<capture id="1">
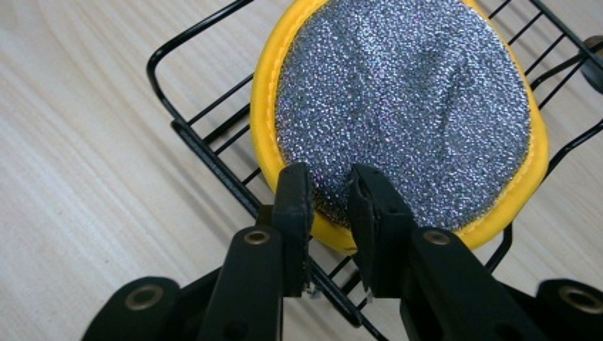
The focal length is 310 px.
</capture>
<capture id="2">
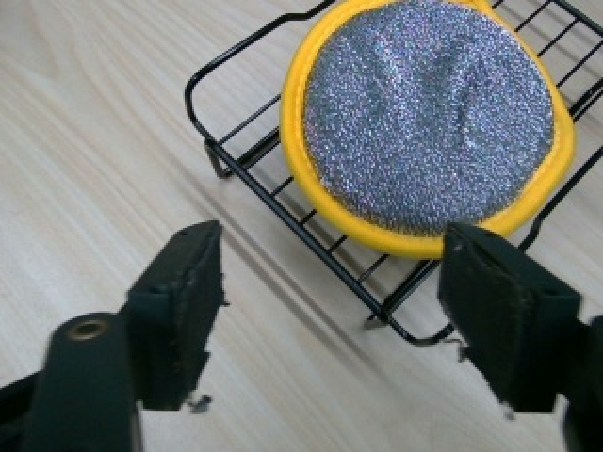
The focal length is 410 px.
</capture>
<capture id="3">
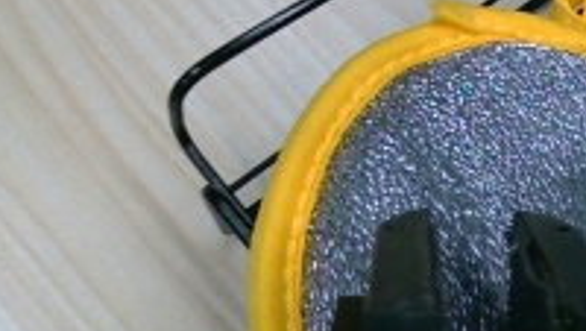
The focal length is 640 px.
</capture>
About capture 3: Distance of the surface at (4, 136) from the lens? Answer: Depth: 7.9 inches.
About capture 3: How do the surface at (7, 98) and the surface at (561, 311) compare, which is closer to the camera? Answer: It looks like the surface at (561, 311) is nearer.
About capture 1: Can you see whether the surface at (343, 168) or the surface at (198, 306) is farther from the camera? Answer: That's the surface at (343, 168).
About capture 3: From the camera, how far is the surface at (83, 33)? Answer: Its depth is about 8.3 inches.
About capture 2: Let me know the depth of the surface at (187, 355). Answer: 2.9 inches or so.
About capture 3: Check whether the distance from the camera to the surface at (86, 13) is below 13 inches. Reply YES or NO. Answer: YES
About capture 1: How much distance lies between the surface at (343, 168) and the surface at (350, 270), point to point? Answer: It's about 3.0 inches.
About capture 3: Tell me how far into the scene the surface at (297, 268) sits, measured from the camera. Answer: Depth: 4.9 inches.
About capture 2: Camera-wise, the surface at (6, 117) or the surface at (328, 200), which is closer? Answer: The closer one is the surface at (328, 200).
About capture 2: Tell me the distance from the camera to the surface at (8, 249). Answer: It's 8.0 inches away.
